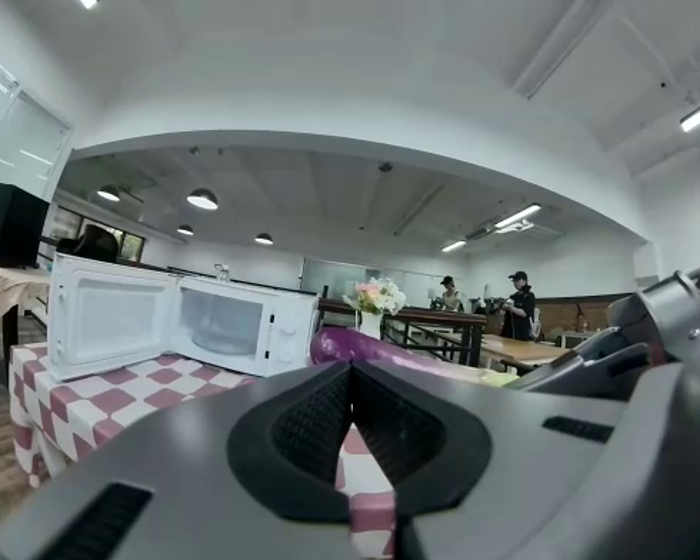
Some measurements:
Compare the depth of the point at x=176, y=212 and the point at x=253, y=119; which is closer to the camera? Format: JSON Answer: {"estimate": "point at x=253, y=119"}
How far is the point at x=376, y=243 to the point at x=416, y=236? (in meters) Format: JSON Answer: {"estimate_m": 1.02}
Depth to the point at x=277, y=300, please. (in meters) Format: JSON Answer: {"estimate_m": 0.55}
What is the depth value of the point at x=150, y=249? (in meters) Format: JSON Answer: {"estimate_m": 4.58}
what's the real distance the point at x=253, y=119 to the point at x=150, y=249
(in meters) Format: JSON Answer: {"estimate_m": 5.72}
